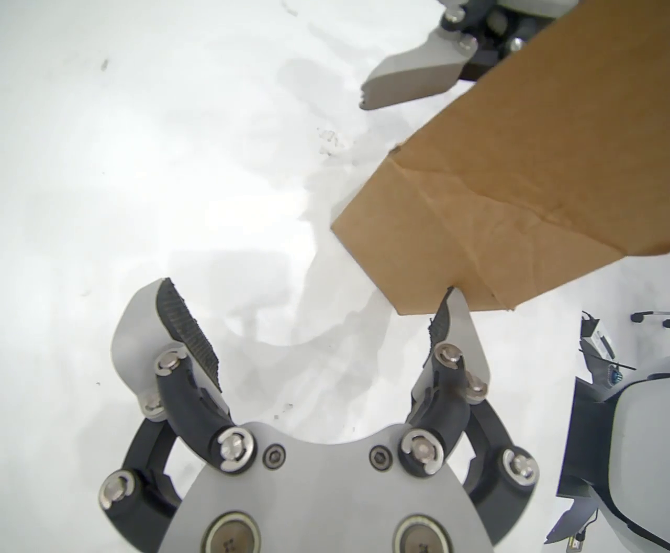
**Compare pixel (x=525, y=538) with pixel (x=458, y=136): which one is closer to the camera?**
pixel (x=458, y=136)

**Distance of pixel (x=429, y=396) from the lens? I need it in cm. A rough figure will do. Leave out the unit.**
8

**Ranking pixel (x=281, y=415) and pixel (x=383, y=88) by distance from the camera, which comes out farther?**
pixel (x=281, y=415)

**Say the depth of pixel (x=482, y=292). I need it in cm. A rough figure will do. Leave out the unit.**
11

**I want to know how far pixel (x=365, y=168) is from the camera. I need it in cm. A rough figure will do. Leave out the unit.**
20

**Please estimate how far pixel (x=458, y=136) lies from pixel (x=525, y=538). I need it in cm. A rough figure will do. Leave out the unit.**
28

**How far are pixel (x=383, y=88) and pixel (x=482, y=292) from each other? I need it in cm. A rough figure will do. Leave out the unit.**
10

